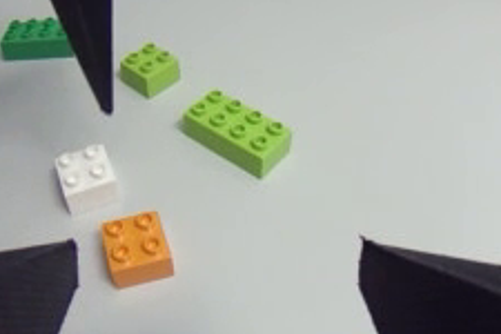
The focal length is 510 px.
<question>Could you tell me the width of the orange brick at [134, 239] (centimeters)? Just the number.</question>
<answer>3.0</answer>
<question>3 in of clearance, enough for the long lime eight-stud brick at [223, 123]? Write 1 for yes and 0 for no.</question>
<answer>1</answer>
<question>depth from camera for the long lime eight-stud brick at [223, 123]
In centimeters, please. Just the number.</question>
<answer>31.2</answer>
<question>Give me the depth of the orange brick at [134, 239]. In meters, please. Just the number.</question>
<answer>0.251</answer>
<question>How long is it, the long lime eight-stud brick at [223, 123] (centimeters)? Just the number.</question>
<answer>6.6</answer>
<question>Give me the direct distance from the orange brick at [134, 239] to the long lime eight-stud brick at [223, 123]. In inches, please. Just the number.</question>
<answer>3.8</answer>
